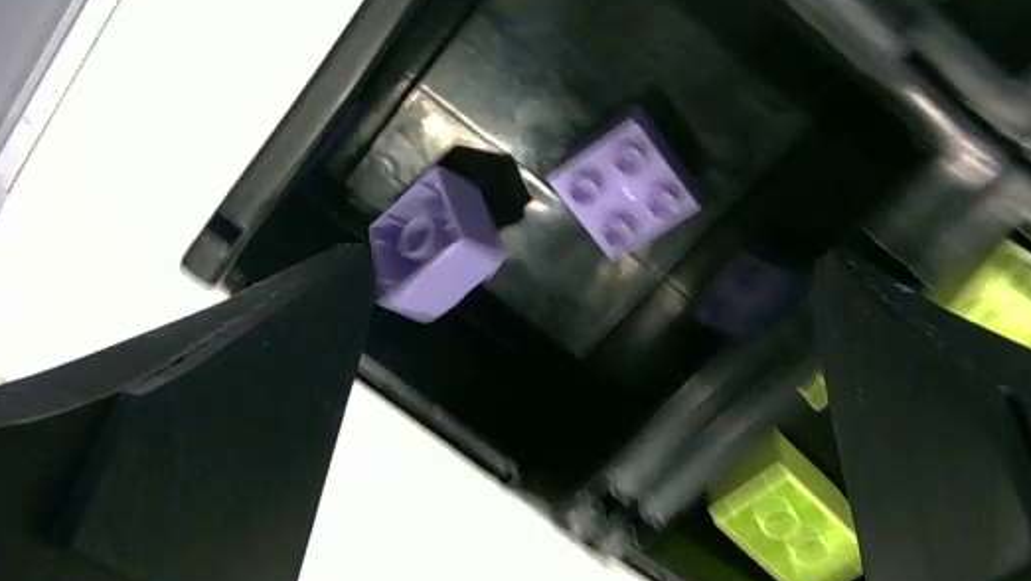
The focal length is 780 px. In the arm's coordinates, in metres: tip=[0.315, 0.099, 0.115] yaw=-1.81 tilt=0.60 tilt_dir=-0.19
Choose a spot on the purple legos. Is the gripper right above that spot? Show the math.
Purple legos: pixel (623, 184)
Spot straight below the gripper: (602, 165)
Gap right in the picture ~ 0.006 m
Gap up in the picture ~ -0.005 m
Picture right, in the arm's axes = (cos(yaw), sin(yaw)) = (cos(-1.81), sin(-1.81)) = (-0.237, -0.972)
Picture up, in the arm's axes = (-sin(yaw), cos(yaw)) = (0.972, -0.237)
Move = gap right * picture right + gap up * picture up = 0.006 * (-0.237, -0.972) + (-0.005) * (0.972, -0.237) = (-0.006, -0.005) m
Goal = tip + move = (0.315, 0.099) + (-0.006, -0.005) = (0.309, 0.094) m
Distance to move = sqrt((-0.006)**2 + (-0.005)**2) = 0.008 m
Lined up (within 0.02 m)? 0.008 < 0.02, so yes
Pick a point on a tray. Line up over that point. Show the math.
Tray: pixel (364, 66)
Spot straight below the gripper: (602, 165)
Gap right in the picture ~ -0.046 m
Gap up in the picture ~ 0.036 m
Picture right, in the arm's axes = (cos(yaw), sin(yaw)) = (cos(-1.81), sin(-1.81)) = (-0.237, -0.972)
Picture up, in the arm's axes = (-sin(yaw), cos(yaw)) = (0.972, -0.237)
Move = gap right * picture right + gap up * picture up = -0.046 * (-0.237, -0.972) + 0.036 * (0.972, -0.237) = (0.046, 0.036) m
Goal = tip + move = (0.315, 0.099) + (0.046, 0.036) = (0.361, 0.135) m
Distance to move = sqrt(0.046**2 + 0.036**2) = 0.058 m
Lined up to begin with (within 0.02 m)? 0.058 >= 0.02, so no
